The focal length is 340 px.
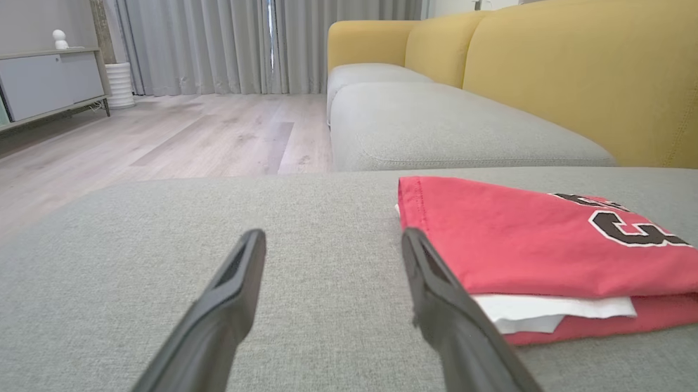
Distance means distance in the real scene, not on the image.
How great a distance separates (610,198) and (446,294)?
40.9cm

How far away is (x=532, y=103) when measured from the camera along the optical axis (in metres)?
1.092

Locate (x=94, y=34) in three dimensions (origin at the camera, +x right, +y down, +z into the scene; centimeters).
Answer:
(-210.2, -134.7, 272.0)

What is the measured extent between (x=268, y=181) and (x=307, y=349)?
28.3cm

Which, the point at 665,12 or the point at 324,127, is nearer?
the point at 665,12

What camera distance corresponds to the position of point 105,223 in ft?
1.118

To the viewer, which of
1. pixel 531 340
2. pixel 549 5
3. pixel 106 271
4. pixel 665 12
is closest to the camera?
pixel 531 340

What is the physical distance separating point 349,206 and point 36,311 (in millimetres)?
273

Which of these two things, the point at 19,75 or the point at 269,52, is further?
the point at 269,52

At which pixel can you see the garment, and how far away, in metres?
(542, 253), 0.244 metres

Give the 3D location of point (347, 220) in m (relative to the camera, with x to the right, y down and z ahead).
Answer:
(-0.002, 0.024, 0.332)

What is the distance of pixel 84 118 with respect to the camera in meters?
2.535

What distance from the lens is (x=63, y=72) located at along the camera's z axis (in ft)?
6.797

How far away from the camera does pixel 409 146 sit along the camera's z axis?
0.699m

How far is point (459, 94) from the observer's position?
1.212m

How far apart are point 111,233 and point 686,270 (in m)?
0.465

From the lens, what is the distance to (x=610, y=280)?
0.223 m

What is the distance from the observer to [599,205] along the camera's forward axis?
0.945 ft
